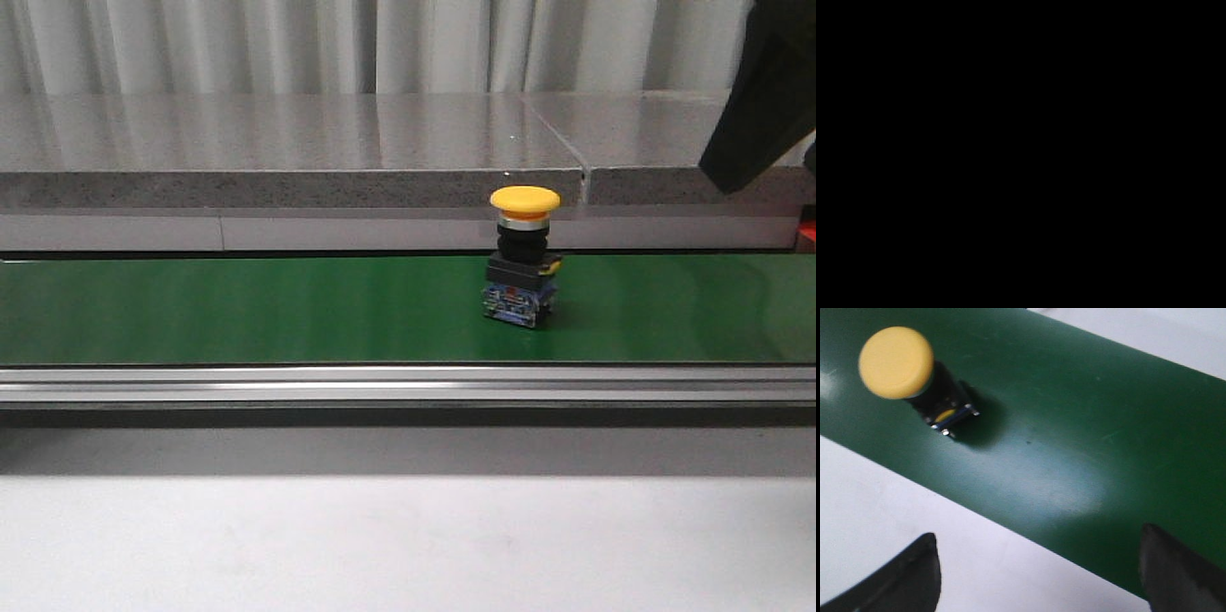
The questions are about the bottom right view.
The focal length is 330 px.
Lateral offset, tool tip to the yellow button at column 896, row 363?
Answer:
Something like 7.0 centimetres left.
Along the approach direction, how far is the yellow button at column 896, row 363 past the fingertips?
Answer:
6.8 centimetres ahead.
